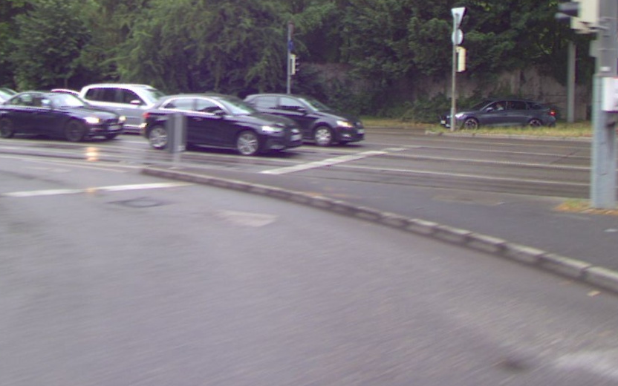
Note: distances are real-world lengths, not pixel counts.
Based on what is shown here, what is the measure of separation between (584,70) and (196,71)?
2017 cm

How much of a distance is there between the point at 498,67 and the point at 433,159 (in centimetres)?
1929

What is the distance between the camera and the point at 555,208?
9.60m

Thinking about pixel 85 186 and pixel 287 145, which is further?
pixel 287 145

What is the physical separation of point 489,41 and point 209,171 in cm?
2412

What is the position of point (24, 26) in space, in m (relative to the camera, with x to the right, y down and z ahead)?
(-16.32, -9.10, 39.90)

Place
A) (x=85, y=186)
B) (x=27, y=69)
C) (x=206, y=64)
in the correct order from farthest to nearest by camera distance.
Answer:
(x=27, y=69) → (x=206, y=64) → (x=85, y=186)

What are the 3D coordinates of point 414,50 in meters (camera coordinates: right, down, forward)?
(4.85, -6.39, 35.02)

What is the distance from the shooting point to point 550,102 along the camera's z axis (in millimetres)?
39018

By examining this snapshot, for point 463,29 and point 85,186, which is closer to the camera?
point 85,186

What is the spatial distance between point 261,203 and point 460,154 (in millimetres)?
9913

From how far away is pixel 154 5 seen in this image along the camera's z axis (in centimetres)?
3718

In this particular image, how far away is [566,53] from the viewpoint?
130 feet

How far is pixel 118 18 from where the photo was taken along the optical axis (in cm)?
3683

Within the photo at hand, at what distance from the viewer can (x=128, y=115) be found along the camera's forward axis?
23.4 m

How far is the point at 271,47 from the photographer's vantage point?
114 ft

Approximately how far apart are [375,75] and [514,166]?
22113mm

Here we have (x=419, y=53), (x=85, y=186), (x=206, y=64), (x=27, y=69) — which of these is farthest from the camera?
(x=27, y=69)

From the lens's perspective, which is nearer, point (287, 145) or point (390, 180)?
point (390, 180)

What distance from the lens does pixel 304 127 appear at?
21252 mm

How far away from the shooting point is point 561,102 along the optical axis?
39.4 meters

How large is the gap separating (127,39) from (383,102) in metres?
13.9

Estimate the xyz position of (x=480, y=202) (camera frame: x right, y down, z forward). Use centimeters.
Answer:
(217, 9, 1006)
